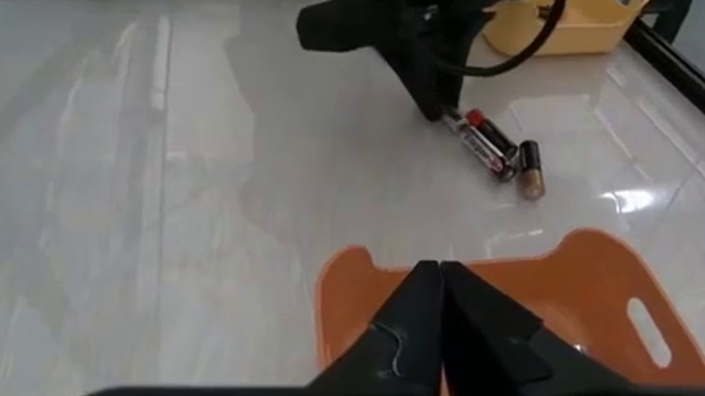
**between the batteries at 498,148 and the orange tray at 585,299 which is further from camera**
batteries

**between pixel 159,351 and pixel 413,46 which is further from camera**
pixel 413,46

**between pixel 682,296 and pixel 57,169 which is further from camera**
pixel 57,169

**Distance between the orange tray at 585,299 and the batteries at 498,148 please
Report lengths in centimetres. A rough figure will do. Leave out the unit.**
13

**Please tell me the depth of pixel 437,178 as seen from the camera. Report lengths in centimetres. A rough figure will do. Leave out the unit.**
35

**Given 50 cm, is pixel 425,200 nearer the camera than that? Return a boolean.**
true

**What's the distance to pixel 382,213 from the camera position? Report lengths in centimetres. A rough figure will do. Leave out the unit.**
32

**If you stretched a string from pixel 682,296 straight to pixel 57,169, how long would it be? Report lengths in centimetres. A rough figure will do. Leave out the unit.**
40

